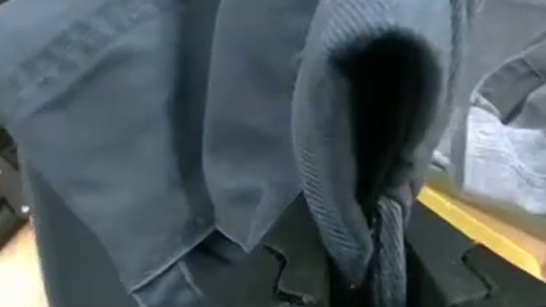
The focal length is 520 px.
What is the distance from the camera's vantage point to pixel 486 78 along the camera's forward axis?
0.40 metres

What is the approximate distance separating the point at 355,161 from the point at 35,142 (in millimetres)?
118

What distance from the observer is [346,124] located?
0.277 feet

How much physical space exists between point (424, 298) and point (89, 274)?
0.461 ft

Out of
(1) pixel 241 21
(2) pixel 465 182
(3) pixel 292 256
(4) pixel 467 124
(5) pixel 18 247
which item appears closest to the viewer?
(3) pixel 292 256

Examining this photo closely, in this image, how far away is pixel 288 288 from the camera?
6.3 cm

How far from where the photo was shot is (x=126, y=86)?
16.9 centimetres

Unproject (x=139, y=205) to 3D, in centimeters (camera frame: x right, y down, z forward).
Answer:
(-4.3, 1.7, 17.1)

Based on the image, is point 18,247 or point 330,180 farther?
point 18,247

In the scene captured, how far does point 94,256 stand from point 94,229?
1.5 centimetres

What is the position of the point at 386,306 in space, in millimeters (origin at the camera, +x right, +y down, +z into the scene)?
(17, 22, 77)

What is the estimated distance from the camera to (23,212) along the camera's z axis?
637mm

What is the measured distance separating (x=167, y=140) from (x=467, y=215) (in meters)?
0.25

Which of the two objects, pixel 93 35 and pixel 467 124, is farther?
pixel 467 124

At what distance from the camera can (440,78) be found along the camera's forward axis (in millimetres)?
85

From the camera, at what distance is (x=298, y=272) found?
0.07 m

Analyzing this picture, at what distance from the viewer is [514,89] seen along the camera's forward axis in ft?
1.27

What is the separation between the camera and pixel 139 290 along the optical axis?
0.554ft

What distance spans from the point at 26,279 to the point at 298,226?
0.60 meters

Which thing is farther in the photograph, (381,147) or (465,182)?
(465,182)

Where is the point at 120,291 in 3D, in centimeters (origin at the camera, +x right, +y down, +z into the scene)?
(-5.0, 4.5, 17.8)

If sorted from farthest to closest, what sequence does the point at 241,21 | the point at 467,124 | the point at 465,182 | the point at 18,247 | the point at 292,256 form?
1. the point at 18,247
2. the point at 467,124
3. the point at 465,182
4. the point at 241,21
5. the point at 292,256

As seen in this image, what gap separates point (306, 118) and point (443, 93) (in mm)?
25
